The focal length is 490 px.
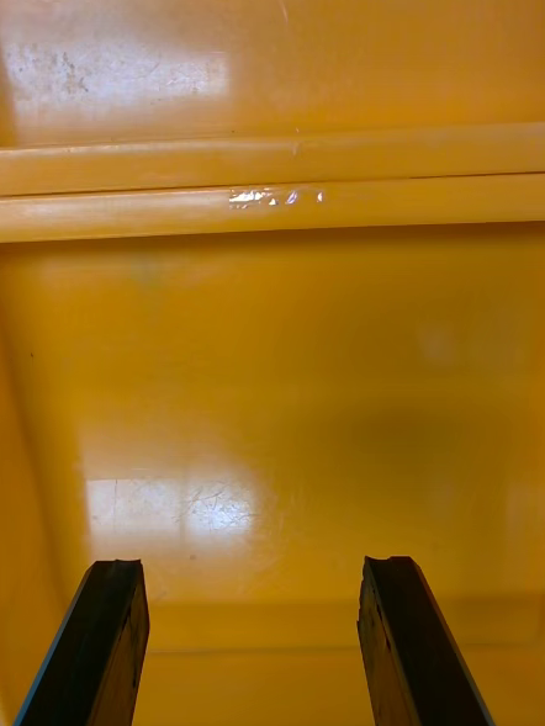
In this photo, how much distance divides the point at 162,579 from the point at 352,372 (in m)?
0.17

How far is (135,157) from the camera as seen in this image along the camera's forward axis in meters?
0.15

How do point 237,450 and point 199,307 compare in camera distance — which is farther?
point 237,450

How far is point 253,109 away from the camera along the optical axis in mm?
206

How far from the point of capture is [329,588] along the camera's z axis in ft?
0.98

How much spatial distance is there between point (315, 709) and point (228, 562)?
10.9 cm

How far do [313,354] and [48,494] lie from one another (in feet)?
0.56

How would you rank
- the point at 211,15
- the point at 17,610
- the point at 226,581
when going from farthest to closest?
the point at 226,581 > the point at 17,610 > the point at 211,15

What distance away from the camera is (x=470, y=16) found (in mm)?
195

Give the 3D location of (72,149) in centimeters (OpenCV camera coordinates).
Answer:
(-6.6, -7.0, 15.3)

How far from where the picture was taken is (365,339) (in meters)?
0.24

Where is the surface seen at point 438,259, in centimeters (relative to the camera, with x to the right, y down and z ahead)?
(7.8, -4.9, 23.0)

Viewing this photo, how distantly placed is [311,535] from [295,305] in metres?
0.14

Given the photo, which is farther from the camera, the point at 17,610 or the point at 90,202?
the point at 17,610

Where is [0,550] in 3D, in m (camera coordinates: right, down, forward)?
(-0.138, 0.095, 0.244)

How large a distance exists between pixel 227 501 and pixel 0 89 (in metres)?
0.23

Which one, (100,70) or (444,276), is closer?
(100,70)

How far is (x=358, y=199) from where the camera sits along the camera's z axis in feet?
0.52

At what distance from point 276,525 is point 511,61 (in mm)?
255

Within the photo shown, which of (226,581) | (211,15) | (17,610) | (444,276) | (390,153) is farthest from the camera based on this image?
(226,581)

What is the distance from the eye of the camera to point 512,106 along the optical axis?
20.7cm

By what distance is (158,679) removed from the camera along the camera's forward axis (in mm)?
312

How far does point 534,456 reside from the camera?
26.9cm
